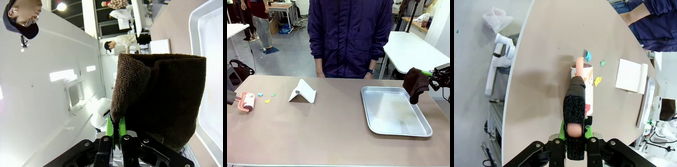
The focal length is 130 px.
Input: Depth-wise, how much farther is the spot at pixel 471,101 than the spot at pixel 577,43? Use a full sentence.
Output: From the camera, the spot at pixel 471,101 is more distant than the spot at pixel 577,43 by 47.8 cm.
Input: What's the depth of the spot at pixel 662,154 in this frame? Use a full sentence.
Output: Looking through the camera, the spot at pixel 662,154 is about 231.6 cm away.
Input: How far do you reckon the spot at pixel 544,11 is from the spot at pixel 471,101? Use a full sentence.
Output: The vector from the spot at pixel 544,11 to the spot at pixel 471,101 has a length of 88.9 cm.
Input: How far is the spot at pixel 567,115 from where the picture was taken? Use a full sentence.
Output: The depth of the spot at pixel 567,115 is 10.1 cm.
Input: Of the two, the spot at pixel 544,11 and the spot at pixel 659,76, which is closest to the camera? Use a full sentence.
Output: Between the spot at pixel 659,76 and the spot at pixel 544,11, the nearer to the camera turns out to be the spot at pixel 544,11.
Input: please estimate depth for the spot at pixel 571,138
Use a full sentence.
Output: In camera coordinates, the spot at pixel 571,138 has a depth of 10.5 cm.
